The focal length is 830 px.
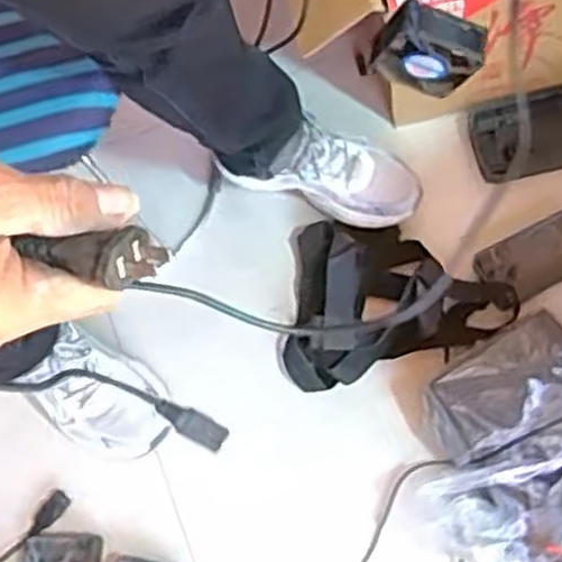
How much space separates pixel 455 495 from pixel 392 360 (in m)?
0.190

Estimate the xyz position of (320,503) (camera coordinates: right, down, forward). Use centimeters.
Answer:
(5.0, 26.7, 102.0)

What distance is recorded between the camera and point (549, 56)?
1.044 meters

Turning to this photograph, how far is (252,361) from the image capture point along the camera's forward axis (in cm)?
107.9

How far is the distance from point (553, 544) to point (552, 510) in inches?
1.37

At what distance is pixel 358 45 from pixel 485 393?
1.760 ft

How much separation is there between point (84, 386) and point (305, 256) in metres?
0.308

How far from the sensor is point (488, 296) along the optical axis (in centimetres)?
103.1

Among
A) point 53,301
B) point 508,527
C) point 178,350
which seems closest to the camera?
point 53,301

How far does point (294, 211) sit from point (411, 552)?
45.4 cm

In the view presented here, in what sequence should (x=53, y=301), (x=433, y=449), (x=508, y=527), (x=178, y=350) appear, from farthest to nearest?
(x=178, y=350) > (x=433, y=449) > (x=508, y=527) > (x=53, y=301)

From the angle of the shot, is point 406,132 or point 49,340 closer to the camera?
point 49,340

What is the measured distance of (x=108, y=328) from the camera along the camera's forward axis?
44.00 inches

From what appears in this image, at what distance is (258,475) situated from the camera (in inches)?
40.96

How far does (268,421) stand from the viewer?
3.463 ft

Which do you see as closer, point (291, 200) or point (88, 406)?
point (88, 406)

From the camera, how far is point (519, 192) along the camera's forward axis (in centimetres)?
107.2

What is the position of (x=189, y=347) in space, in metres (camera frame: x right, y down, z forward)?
(-0.116, 0.084, 1.106)

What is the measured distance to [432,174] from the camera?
1.105 meters

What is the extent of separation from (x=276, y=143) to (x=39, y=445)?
0.466 metres

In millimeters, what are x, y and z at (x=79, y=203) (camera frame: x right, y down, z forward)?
(-82, -32, 354)

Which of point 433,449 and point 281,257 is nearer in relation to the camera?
point 433,449

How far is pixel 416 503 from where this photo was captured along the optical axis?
0.921 m
